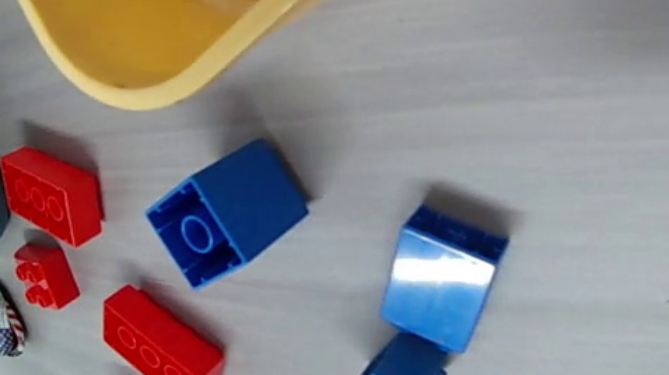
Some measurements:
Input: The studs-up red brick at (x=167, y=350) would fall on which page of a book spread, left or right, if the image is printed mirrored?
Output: right
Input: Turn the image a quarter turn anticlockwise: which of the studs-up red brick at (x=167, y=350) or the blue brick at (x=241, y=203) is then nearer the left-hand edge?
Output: the blue brick
